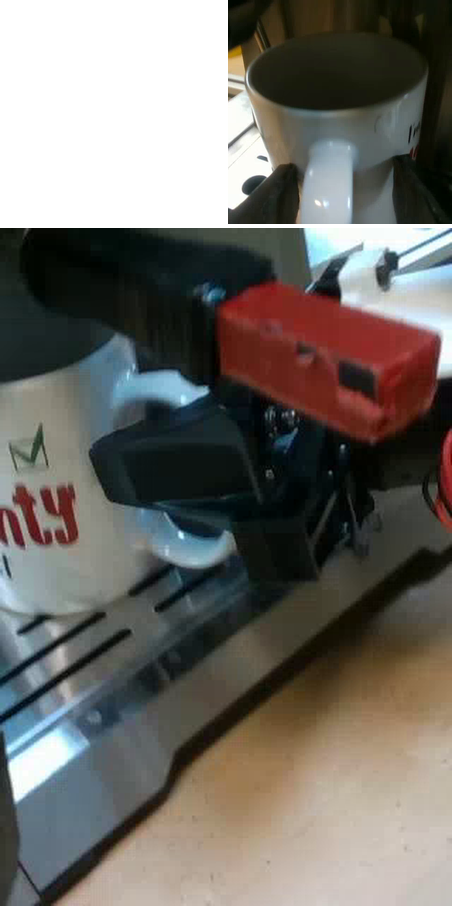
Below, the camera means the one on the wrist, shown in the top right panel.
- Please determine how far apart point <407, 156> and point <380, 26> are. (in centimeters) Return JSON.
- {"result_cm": 7.7}
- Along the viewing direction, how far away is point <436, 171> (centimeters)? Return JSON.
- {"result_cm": 20.3}
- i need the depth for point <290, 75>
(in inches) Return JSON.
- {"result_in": 5.5}
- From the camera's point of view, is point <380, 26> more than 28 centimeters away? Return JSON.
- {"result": false}
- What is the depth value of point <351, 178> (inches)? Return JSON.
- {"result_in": 3.9}
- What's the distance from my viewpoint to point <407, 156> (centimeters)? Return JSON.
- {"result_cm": 11.8}
